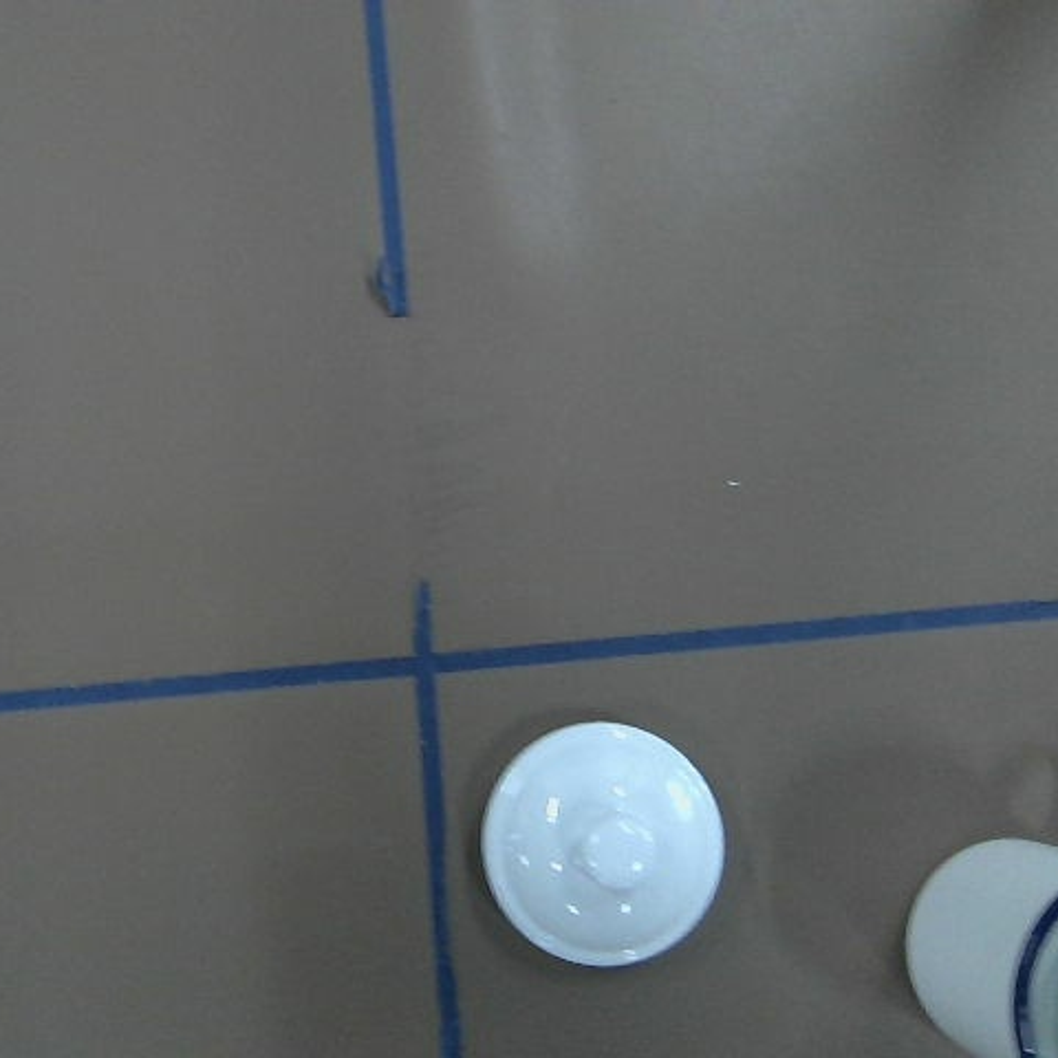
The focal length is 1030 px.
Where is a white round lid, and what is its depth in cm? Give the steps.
Pixel: (600, 832)
Edge pixels: (483, 844), (724, 844)
Apparent size = 724 - 483 = 241 px
Physical size ≈ 10.8 cm
Depth = focal length * physical size / apparent size = 1030 * 10.8 / 241 = 46.2 cm
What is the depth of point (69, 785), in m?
0.464
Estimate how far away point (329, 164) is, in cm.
48.6
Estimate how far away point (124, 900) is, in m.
0.461
